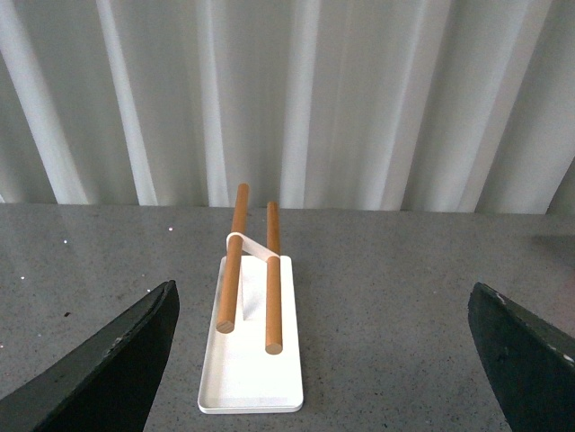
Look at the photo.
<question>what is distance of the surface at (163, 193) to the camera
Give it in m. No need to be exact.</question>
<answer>0.69m</answer>
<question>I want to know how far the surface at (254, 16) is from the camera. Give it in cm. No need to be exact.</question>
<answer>54cm</answer>
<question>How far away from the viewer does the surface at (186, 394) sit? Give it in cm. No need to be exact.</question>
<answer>37cm</answer>
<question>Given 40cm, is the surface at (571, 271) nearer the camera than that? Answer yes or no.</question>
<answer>No</answer>
